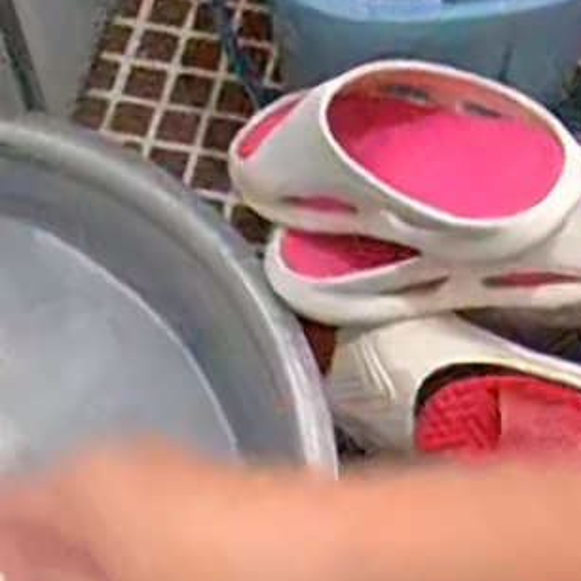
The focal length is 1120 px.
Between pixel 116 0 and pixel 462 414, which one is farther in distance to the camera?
pixel 116 0

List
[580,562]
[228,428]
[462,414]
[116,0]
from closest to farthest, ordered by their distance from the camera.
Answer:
[580,562] < [462,414] < [228,428] < [116,0]

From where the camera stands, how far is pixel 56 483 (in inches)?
30.61

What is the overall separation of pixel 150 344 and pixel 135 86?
12.68 inches

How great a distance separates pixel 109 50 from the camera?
1.099 metres

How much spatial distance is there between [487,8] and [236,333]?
29.3cm

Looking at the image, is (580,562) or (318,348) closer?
(580,562)

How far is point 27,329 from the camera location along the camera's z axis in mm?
850

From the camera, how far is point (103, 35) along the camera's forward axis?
110.7cm

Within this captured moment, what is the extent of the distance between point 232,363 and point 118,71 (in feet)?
1.219

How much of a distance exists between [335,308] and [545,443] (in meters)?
0.163

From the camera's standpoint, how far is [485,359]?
0.745 metres

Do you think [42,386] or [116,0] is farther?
[116,0]

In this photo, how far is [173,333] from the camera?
2.791 ft

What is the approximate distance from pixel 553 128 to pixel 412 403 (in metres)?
0.202

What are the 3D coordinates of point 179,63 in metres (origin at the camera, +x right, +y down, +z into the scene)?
(-0.103, -0.209, 1.068)

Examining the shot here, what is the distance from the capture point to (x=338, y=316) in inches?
29.40

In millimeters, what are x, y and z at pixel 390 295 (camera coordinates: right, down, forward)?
(66, 4, 740)

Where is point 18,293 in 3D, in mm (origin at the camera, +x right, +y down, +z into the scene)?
(-205, 3, 852)

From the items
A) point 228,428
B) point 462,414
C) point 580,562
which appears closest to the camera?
point 580,562

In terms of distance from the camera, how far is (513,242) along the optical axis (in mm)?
648

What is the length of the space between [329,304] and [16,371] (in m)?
0.257

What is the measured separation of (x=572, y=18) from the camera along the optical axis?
3.191 ft
